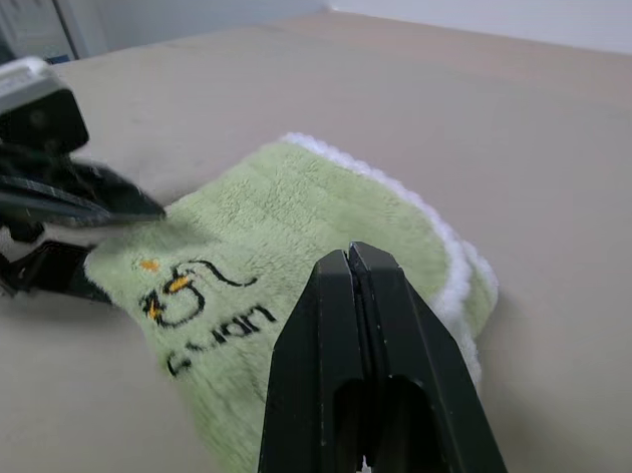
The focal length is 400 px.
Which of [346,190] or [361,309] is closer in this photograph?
[361,309]

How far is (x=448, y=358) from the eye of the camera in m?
0.063

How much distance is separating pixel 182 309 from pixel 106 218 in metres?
0.052

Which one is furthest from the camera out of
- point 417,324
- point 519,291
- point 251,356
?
point 519,291

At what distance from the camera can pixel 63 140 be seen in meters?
0.200

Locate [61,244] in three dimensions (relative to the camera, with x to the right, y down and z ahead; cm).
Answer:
(-13.0, 0.4, 20.0)

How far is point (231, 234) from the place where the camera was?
0.184m

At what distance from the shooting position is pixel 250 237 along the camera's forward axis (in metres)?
0.181

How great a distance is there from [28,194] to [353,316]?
0.159 meters

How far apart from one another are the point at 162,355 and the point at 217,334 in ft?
0.073

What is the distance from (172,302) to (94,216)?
4.9cm

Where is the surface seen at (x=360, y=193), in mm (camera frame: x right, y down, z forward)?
(21, -20, 191)

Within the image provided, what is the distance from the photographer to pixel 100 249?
0.620 ft

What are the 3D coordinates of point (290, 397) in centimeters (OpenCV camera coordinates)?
(-0.4, 2.3, 5.7)

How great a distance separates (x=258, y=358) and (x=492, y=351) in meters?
0.092

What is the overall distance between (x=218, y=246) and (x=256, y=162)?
65mm

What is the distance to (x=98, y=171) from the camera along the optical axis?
17.5 cm

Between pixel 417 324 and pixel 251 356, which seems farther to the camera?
pixel 251 356

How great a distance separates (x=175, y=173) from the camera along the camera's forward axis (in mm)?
283

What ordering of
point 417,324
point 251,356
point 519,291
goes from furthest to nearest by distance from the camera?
point 519,291, point 251,356, point 417,324

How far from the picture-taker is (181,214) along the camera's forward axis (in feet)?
0.658

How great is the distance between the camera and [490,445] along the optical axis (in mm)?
54
